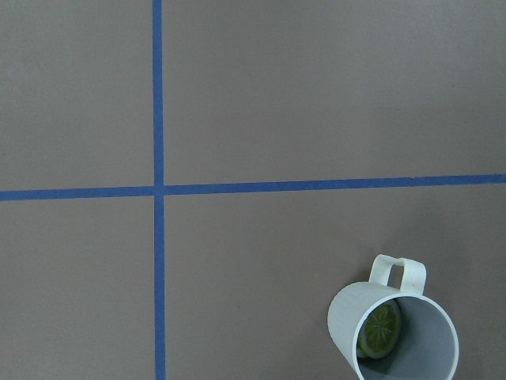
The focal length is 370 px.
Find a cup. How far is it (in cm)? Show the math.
Position in the image: (424, 354)
Edge pixels: (328, 317), (448, 317)
Span in pixels = 448 - 328 = 120 px
Physical span ≈ 10.5 cm
Distance = focal length * physical span / span in pixels = 370 * 10.5 / 120 = 32.4 cm
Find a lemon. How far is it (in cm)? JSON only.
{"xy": [380, 330], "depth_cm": 35.0}
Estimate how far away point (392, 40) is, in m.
0.404
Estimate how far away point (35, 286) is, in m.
0.362
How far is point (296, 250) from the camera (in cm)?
37.6
